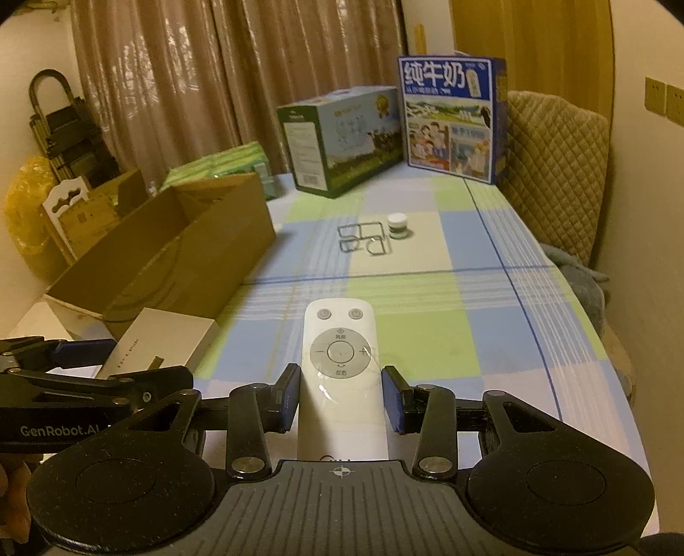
- Please determine how far apart the spot at pixel column 433, row 81 and the spot at pixel column 573, row 138 are. In centimetres, please.
- 40.6 cm.
- Please determine how far apart the spot at pixel column 430, row 46 and the spot at pixel column 122, row 96 are. In centimetres, please.
- 169.3 cm.
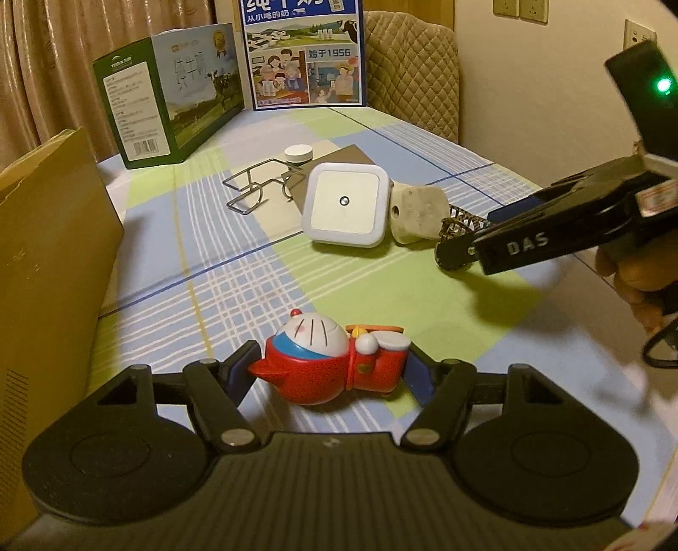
- Please determine how far apart the spot at pixel column 268, row 348 and the spot at pixel column 231, row 144 are. In centimetres, please.
- 40.6 cm.
- Please determine how far apart the spot at pixel column 162, row 105 and the spot at pixel column 446, row 235 are. In centimetres, please.
- 39.7 cm.
